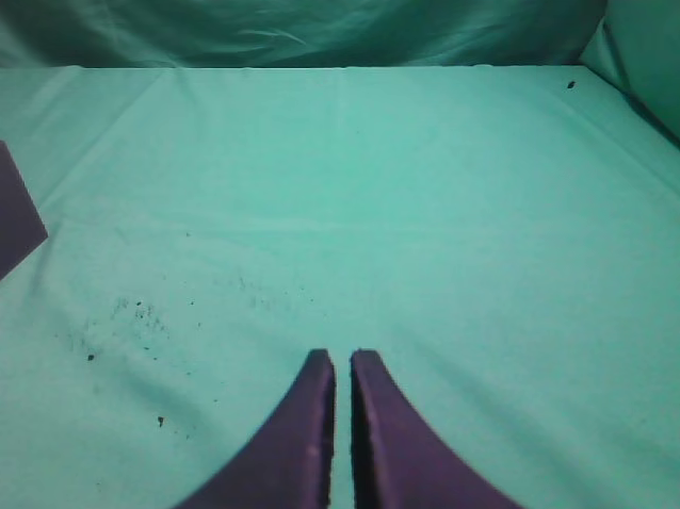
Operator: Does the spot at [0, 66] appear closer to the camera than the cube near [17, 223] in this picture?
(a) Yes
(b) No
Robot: (b)
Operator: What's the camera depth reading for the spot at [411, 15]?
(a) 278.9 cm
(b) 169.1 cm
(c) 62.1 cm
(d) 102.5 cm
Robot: (c)
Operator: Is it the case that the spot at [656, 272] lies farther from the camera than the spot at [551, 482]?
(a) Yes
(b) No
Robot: (a)
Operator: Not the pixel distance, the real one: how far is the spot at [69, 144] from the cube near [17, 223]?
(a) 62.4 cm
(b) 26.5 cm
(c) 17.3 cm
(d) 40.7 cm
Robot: (c)
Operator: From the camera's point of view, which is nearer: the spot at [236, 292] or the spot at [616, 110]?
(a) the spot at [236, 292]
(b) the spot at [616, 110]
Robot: (a)
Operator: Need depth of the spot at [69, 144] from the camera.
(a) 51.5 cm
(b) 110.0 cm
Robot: (a)
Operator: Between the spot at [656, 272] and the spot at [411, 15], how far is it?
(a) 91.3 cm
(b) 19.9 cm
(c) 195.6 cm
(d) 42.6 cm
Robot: (d)
